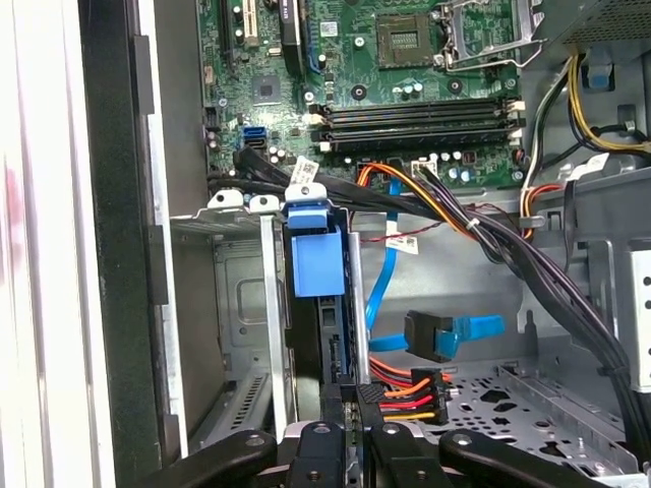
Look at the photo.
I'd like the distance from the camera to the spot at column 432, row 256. 332 millimeters
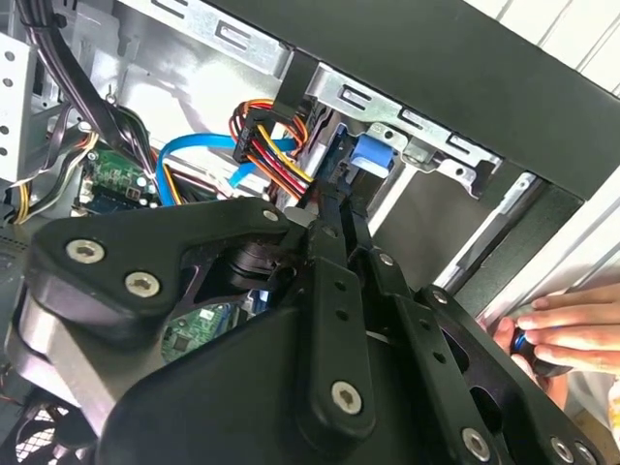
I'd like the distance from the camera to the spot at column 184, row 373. 62 millimeters
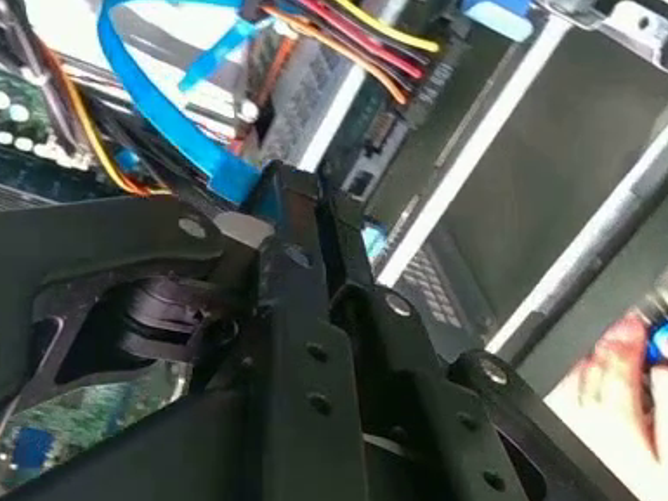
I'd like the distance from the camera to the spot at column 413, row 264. 288 millimeters
